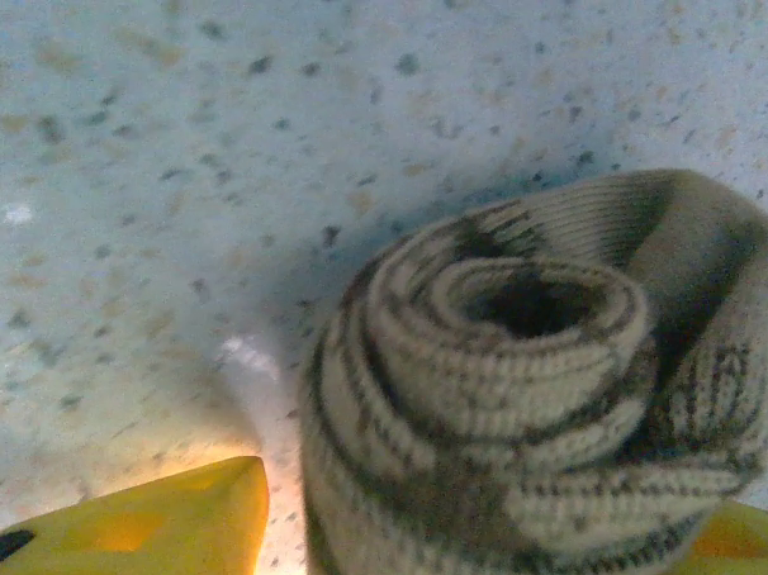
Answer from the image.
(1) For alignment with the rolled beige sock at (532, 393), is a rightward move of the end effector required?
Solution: Yep
